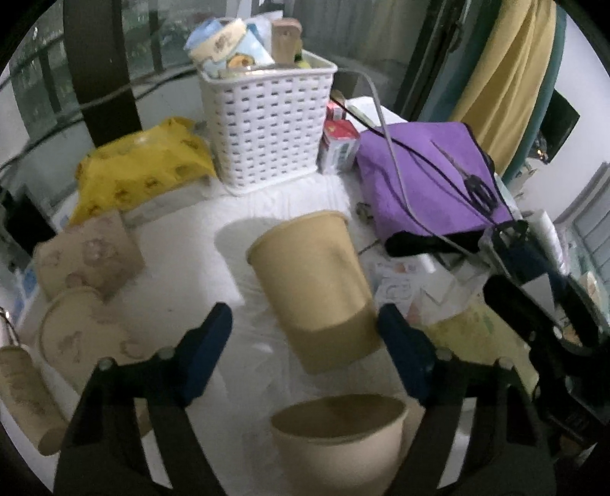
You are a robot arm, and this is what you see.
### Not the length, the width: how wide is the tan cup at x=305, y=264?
54 millimeters

